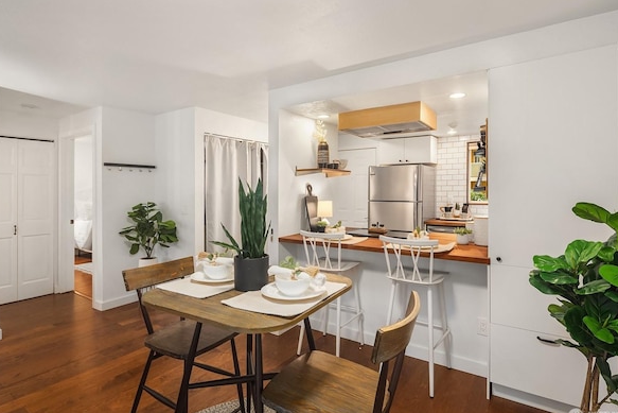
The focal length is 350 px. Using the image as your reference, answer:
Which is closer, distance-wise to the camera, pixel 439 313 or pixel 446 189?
pixel 439 313

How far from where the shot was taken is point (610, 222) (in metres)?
1.38

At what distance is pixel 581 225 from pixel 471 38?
4.44 ft

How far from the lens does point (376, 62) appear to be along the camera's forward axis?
2.69 m

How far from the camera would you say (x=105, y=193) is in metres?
4.01

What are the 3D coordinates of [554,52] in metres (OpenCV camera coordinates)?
(1.49, -0.93, 2.11)

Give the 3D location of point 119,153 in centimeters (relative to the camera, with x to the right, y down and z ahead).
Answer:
(-227, -63, 414)

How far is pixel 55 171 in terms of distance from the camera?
4.64 m

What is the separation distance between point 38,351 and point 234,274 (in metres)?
2.52

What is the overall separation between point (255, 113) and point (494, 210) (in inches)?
120

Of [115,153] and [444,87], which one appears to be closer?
[444,87]

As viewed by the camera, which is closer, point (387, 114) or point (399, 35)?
point (399, 35)

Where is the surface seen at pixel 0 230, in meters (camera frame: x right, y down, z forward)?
(-3.73, 0.29, 4.17)

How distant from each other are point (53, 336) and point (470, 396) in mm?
3636

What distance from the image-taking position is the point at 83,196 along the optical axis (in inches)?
246

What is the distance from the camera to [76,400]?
7.33 ft

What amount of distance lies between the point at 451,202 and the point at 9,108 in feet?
19.2

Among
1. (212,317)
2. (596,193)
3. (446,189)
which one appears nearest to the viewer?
(212,317)

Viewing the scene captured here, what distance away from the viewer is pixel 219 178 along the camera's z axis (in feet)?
14.4

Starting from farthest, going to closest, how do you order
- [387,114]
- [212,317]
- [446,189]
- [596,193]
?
1. [446,189]
2. [387,114]
3. [596,193]
4. [212,317]

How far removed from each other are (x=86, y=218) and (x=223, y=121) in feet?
12.0

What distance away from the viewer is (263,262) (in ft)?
5.30

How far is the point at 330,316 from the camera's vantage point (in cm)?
333
